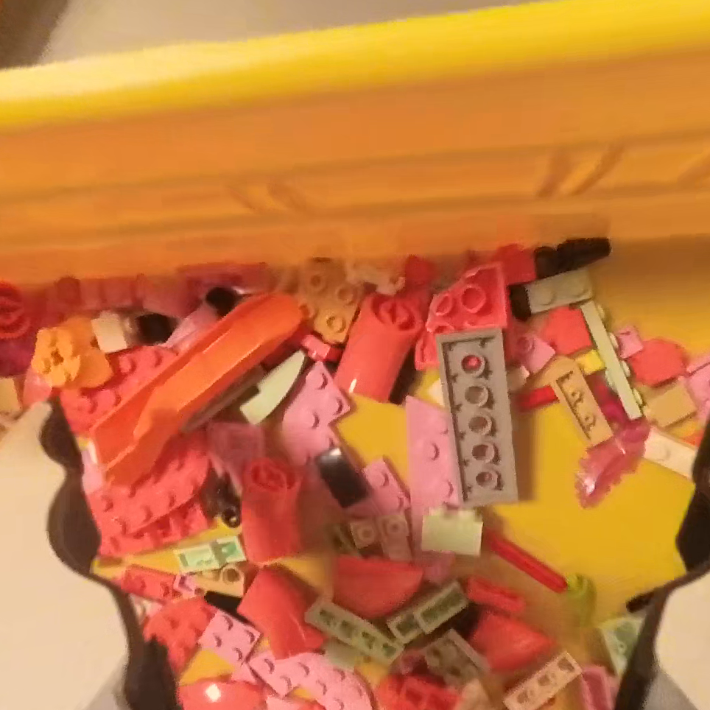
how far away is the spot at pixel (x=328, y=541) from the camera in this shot Approx. 17.1 cm
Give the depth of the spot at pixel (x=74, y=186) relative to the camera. Approx. 9.5 cm
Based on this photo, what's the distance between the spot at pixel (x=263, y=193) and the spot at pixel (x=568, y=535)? Approx. 12.2 cm
